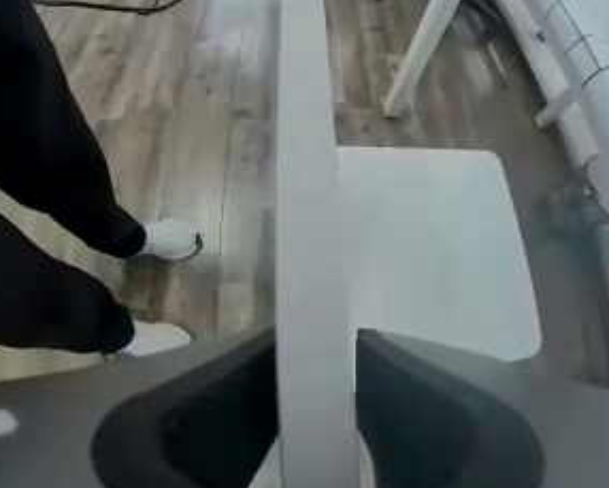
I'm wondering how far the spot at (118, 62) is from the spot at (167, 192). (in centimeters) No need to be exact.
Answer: 63 centimeters
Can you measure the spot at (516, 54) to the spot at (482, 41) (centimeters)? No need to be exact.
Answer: 20 centimeters
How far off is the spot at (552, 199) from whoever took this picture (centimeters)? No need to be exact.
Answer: 99 centimeters
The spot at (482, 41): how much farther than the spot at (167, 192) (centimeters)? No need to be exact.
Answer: 26 centimeters
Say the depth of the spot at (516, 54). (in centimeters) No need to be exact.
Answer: 121 centimeters
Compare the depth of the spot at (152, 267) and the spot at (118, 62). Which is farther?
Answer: The spot at (118, 62)
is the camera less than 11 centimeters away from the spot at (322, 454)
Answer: Yes
